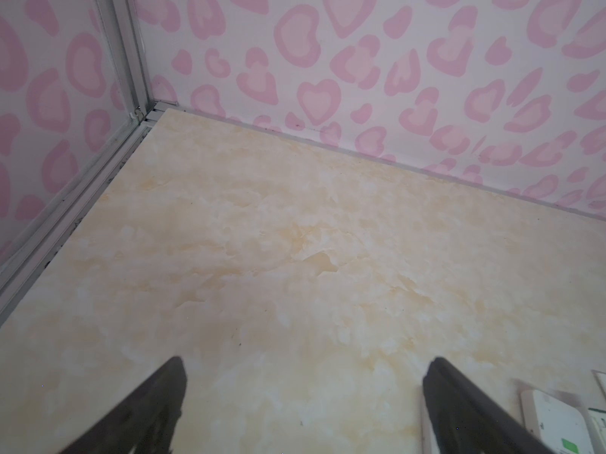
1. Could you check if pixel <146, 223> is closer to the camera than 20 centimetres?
nope
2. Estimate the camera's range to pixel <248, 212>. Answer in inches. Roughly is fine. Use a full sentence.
Pixel <248, 212> has a depth from the camera of 13 inches.
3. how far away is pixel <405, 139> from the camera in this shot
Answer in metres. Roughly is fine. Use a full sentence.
Seen from the camera, pixel <405, 139> lies at a depth of 0.47 metres.
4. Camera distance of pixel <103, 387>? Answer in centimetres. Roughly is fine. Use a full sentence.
The camera is separated from pixel <103, 387> by 20 centimetres.
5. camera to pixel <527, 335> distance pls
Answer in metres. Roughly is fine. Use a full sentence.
Pixel <527, 335> appears at a camera distance of 0.31 metres.
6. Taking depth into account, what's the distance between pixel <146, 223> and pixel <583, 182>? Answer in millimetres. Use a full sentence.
Going straight from pixel <146, 223> to pixel <583, 182> covers 779 millimetres.
